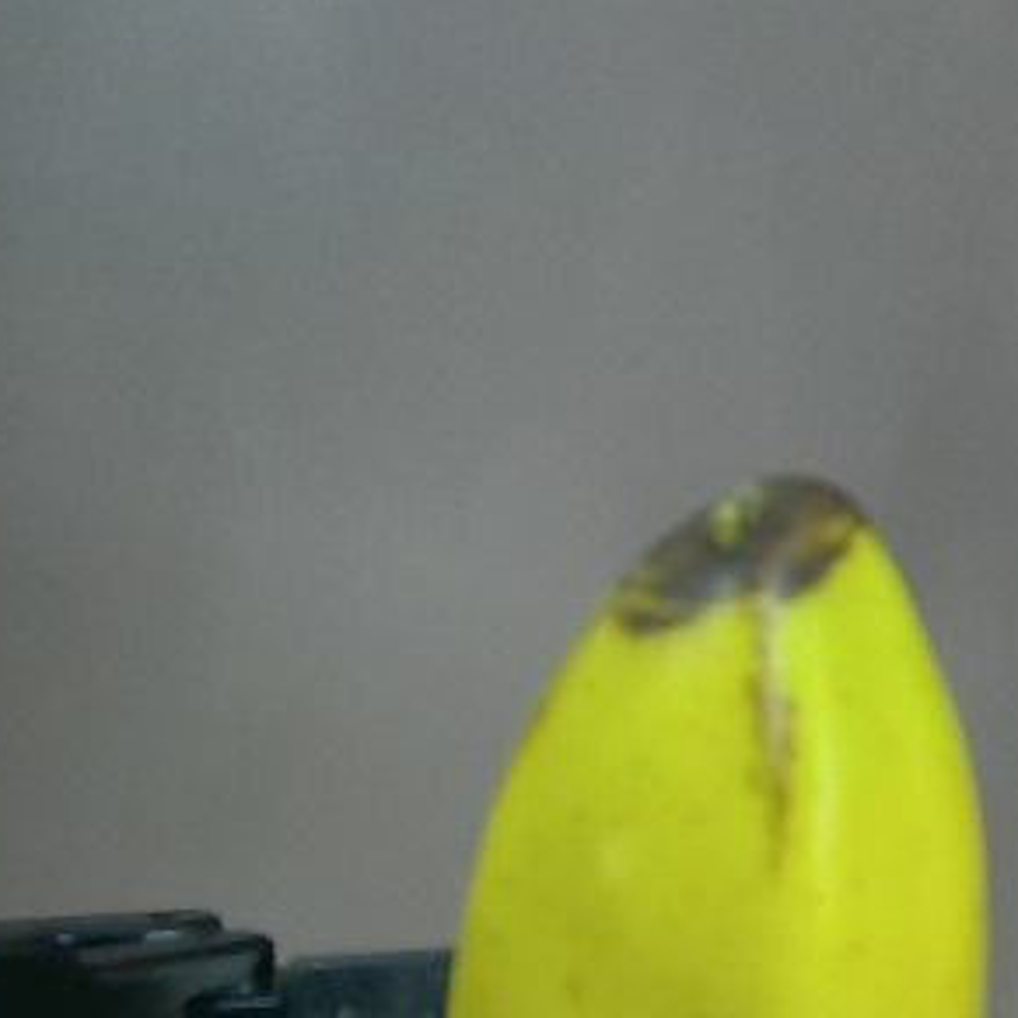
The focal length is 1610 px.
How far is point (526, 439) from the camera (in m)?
0.378
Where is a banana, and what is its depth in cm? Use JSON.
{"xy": [725, 904], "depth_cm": 10.8}
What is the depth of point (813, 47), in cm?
34.4
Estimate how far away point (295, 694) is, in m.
0.410
